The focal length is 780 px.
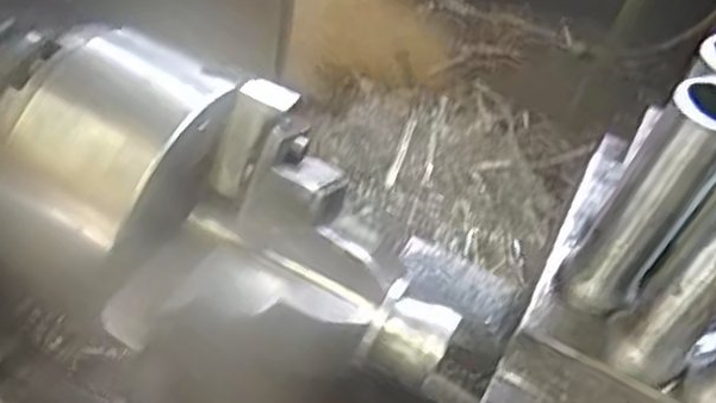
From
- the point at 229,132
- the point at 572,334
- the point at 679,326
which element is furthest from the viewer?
the point at 572,334

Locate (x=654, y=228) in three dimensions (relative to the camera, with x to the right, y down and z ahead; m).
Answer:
(0.202, 0.019, 0.581)

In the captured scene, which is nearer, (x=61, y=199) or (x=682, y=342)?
(x=61, y=199)

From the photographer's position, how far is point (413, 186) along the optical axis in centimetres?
120.8

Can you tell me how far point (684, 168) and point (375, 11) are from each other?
2.00 m

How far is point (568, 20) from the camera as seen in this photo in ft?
7.82

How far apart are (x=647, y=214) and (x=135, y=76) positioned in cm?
36.2

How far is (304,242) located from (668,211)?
0.835 feet

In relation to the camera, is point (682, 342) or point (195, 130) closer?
point (195, 130)

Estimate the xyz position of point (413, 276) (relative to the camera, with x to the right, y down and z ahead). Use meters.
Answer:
(0.045, 0.064, 0.686)

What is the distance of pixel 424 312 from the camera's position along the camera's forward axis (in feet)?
1.62

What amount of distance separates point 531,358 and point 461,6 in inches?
78.37

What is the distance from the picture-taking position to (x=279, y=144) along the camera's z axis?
19.18 inches

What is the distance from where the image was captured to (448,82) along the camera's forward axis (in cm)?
217.2

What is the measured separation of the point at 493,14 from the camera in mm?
2409

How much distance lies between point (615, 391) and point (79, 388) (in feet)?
1.34

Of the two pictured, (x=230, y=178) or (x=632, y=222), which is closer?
(x=230, y=178)

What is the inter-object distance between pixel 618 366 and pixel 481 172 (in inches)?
36.95

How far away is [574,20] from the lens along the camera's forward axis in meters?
2.38

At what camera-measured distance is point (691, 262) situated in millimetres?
538

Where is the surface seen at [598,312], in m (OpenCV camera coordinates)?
(0.179, 0.085, 0.629)

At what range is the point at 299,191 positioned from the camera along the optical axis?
18.97 inches

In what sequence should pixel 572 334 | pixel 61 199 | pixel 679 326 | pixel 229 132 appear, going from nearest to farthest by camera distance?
pixel 61 199 < pixel 229 132 < pixel 679 326 < pixel 572 334
